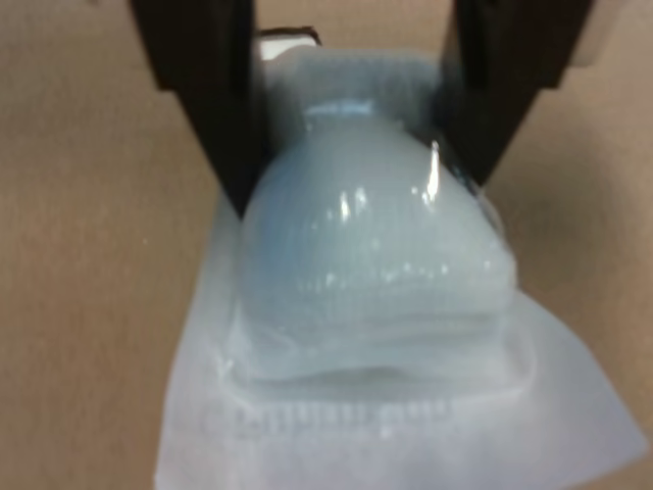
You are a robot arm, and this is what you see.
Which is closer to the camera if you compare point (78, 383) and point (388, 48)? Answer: Point (78, 383).
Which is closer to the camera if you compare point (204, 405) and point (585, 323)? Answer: Point (204, 405).
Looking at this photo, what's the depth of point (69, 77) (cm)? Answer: Approx. 13.0cm.
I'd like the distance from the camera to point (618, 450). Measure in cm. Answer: Approx. 11.2cm.
